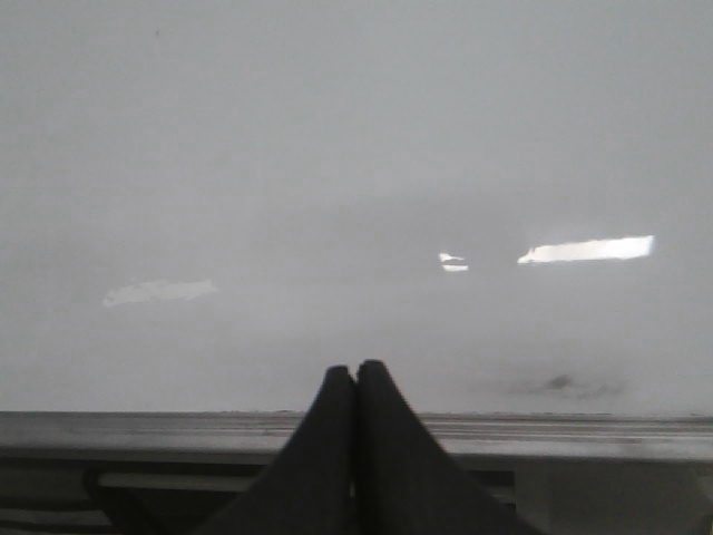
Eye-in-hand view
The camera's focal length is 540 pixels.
Measured from the camera, the farther of pixel (162, 422) and pixel (549, 445) is pixel (162, 422).
The 3D distance between pixel (408, 459) and pixel (549, 445) comes to 7.5 in.
Of pixel (191, 439) and pixel (408, 459), the shallower in depth is pixel (408, 459).
The depth of pixel (223, 77) is 10.6 in.
Relative to the camera, pixel (286, 460) sits at a depth of 3.0 in.
